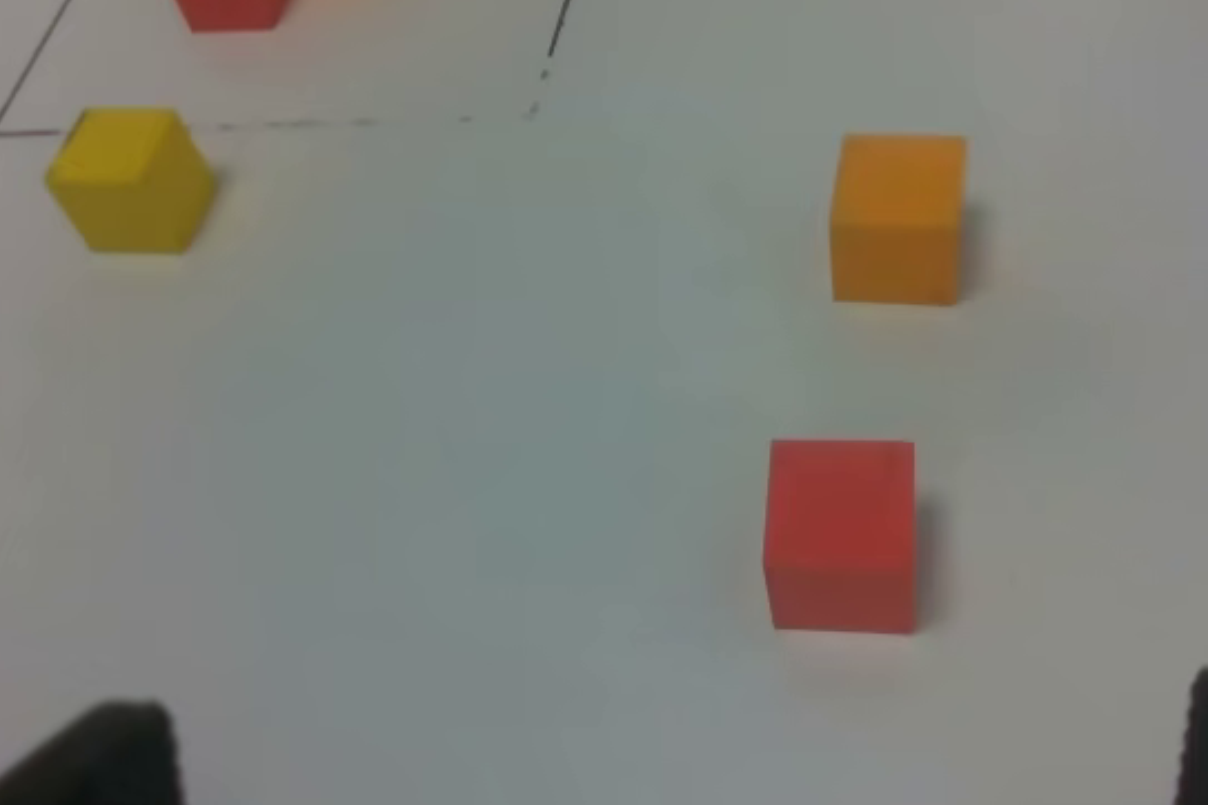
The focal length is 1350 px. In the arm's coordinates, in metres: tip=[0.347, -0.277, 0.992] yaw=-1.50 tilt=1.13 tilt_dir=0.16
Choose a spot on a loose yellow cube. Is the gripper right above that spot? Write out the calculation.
Loose yellow cube: at (130, 179)
Spot straight below the gripper: below the picture
Error right in the picture ≈ -0.206 m
Error up in the picture ≈ 0.339 m
Picture right, in the arm's axes = (cos(yaw), sin(yaw)) = (cos(-1.50), sin(-1.50)) = (0.071, -0.997)
Picture up, in the arm's axes = (-sin(yaw), cos(yaw)) = (0.997, 0.071)
Move = error right × picture right + error up × picture up = -0.206 × (0.071, -0.997) + 0.339 × (0.997, 0.071) = (0.323, 0.229) m
Target = tip + move = (0.347, -0.277) + (0.323, 0.229) = (0.670, -0.048) m
Distance to move = √(0.323² + 0.229²) = 0.396 m
Lined up (within 0.02 m)? 0.396 ≥ 0.02, so no
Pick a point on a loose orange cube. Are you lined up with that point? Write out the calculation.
Loose orange cube: at (899, 216)
Spot straight below the gripper: below the picture
Error right in the picture ≈ 0.063 m
Error up in the picture ≈ 0.270 m
Picture right, in the arm's axes = (cos(yaw), sin(yaw)) = (cos(-1.50), sin(-1.50)) = (0.071, -0.997)
Picture up, in the arm's axes = (-sin(yaw), cos(yaw)) = (0.997, 0.071)
Move = error right × picture right + error up × picture up = 0.063 × (0.071, -0.997) + 0.270 × (0.997, 0.071) = (0.274, -0.044) m
Target = tip + move = (0.347, -0.277) + (0.274, -0.044) = (0.621, -0.321) m
Distance to move = √(0.274² + (-0.044)²) = 0.278 m
Lined up (within 0.02 m)? 0.278 ≥ 0.02, so no
